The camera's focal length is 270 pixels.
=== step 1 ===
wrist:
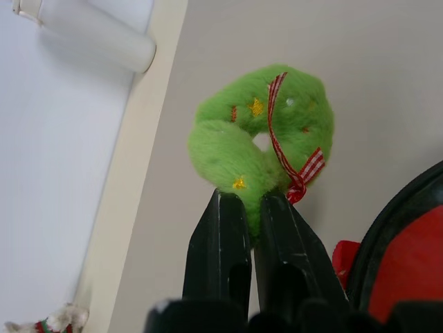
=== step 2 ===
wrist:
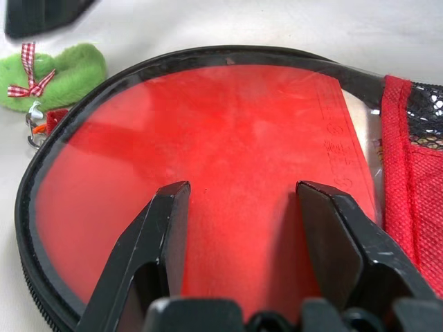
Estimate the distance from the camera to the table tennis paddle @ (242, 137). 13.1 centimetres
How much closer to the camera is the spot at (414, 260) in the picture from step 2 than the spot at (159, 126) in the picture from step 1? 36.2 centimetres
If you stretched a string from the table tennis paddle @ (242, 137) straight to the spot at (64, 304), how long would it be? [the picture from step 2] 9.4 centimetres
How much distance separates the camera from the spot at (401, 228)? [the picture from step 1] 12.0 centimetres
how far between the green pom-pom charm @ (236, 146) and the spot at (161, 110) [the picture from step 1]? 39.9 centimetres
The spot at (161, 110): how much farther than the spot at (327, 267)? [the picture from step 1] 39.7 centimetres
